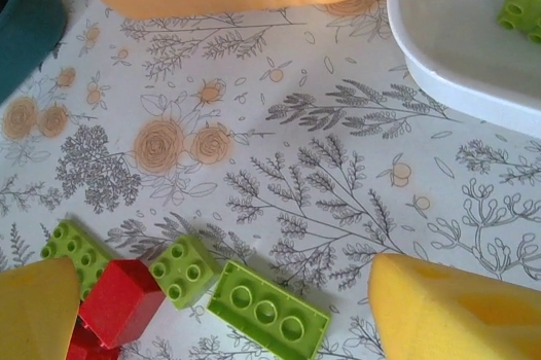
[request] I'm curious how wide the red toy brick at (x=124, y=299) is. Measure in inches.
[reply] 1.6 in
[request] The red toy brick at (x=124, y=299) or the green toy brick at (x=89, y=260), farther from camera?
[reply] The green toy brick
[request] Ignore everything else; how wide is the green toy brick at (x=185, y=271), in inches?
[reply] 1.3 in
